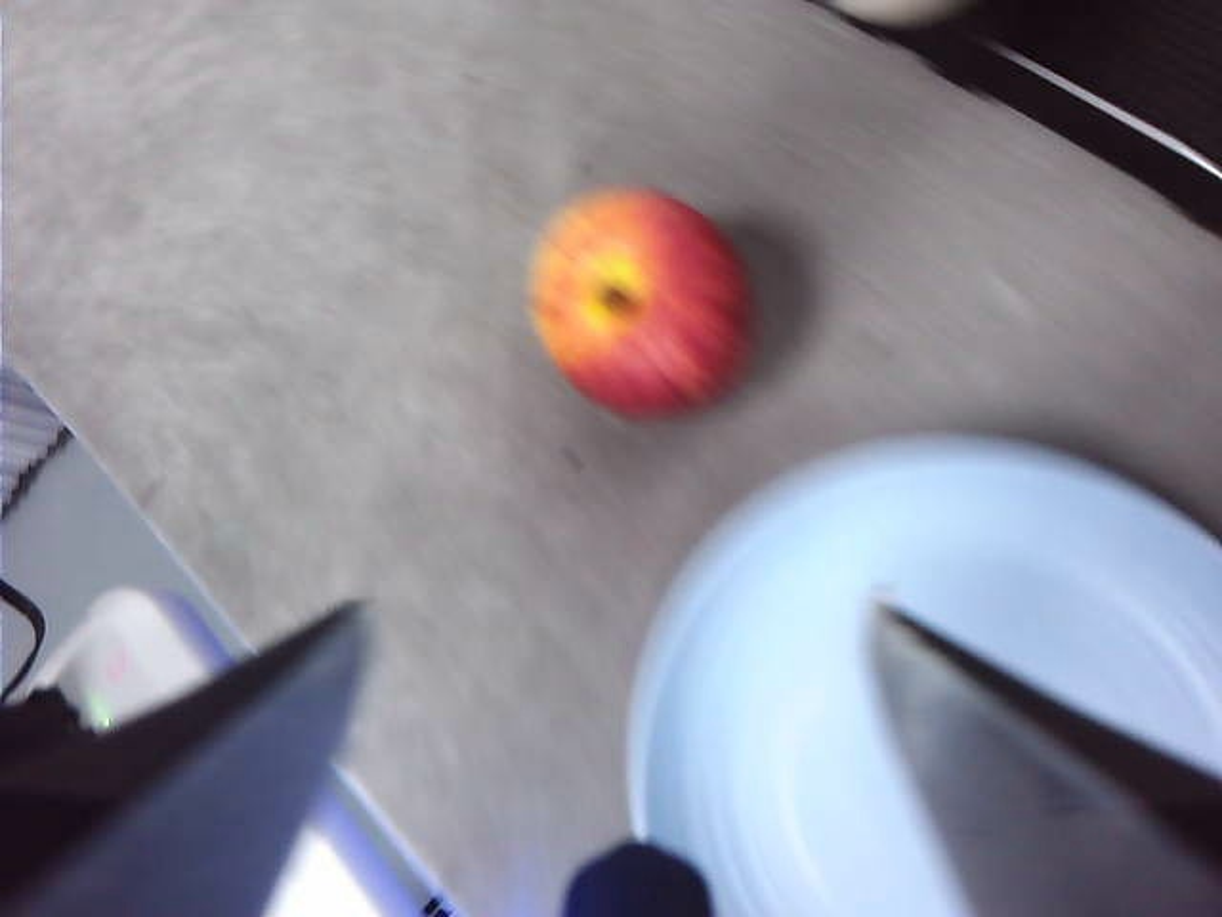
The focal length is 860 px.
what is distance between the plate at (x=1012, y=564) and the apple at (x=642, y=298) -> 145 mm
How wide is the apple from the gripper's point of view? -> 77 mm
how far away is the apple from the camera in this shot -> 282 mm
